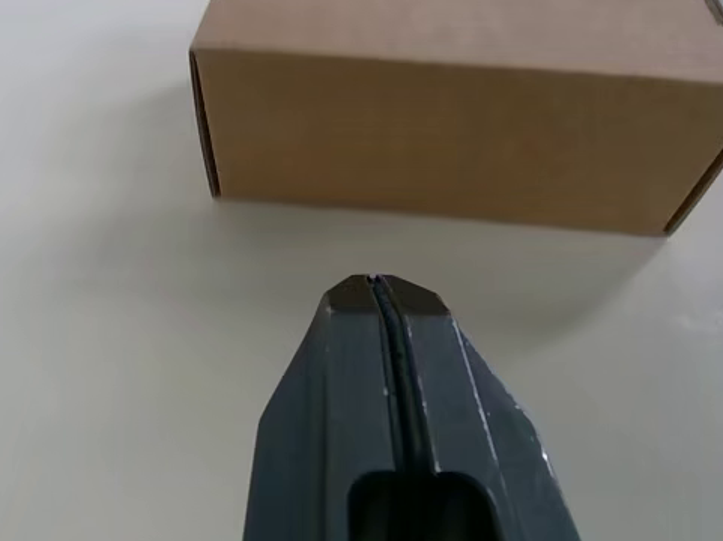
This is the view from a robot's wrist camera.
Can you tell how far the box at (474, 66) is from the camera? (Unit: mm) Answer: 161
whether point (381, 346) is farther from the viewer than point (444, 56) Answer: No
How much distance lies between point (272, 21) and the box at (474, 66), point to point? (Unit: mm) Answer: 59
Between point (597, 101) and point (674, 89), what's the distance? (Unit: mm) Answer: 19
